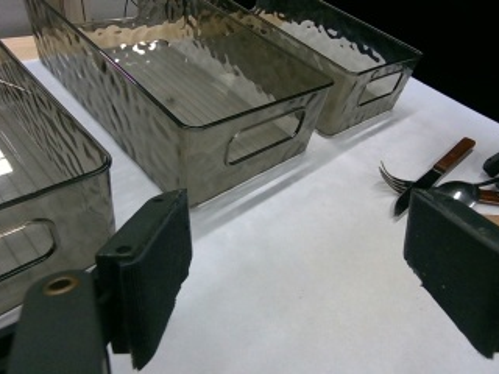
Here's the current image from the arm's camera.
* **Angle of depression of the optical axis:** 44 degrees
